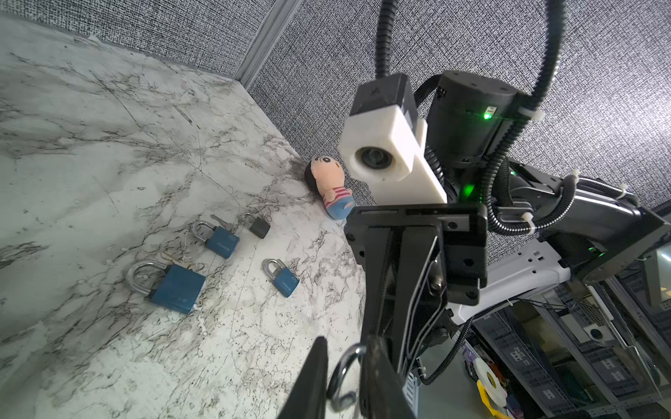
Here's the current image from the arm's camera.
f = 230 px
Direction to move the gripper sideways, away from the small grey padlock at x=259, y=226: right.
To be in the horizontal centre of the wrist-camera image, the medium blue padlock at x=222, y=243 would need to be nudged to the right.
Horizontal centring requires the small blue padlock at x=175, y=294 to move toward the right.
Vertical direction in the photo, the small grey padlock at x=259, y=226 to the small blue padlock at x=175, y=294: down.
the small blue padlock at x=175, y=294 is the destination; in depth from the camera, the small grey padlock at x=259, y=226 goes closer
